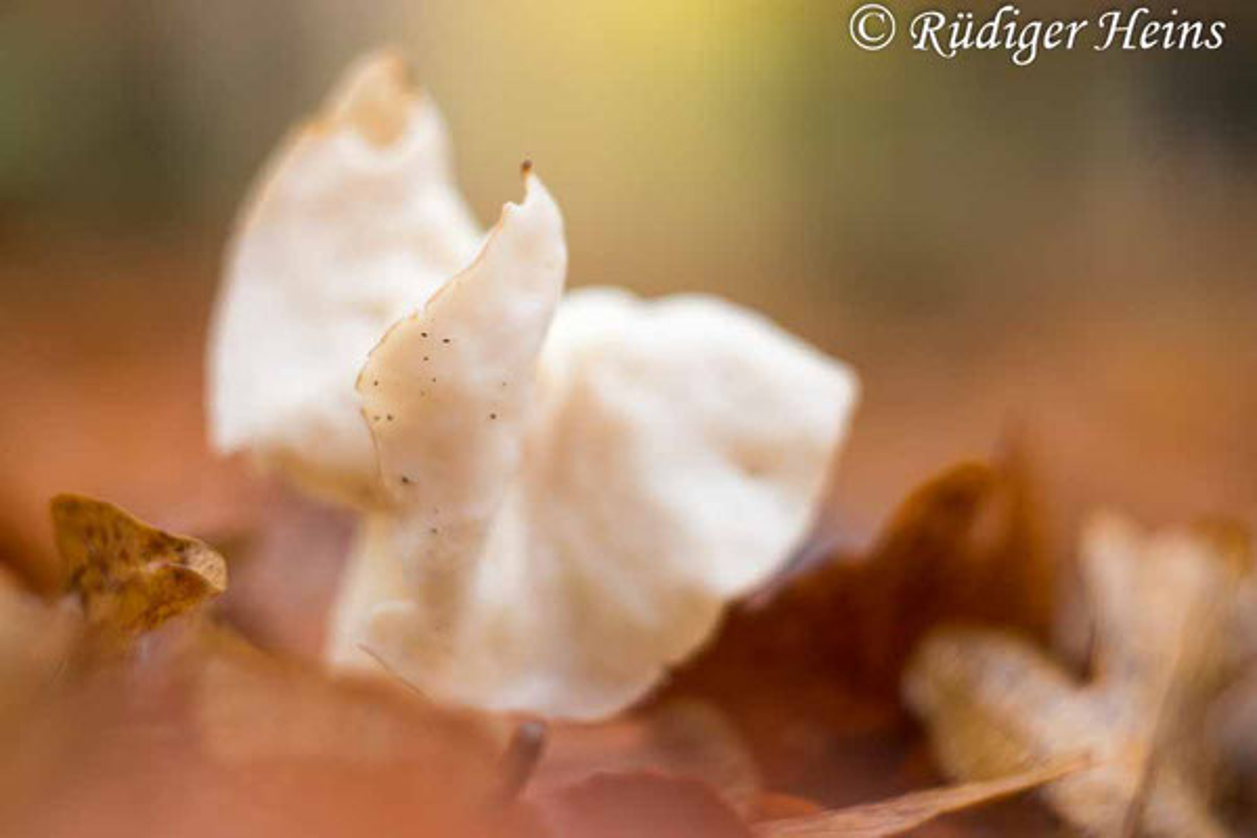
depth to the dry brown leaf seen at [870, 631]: 0.15 m.
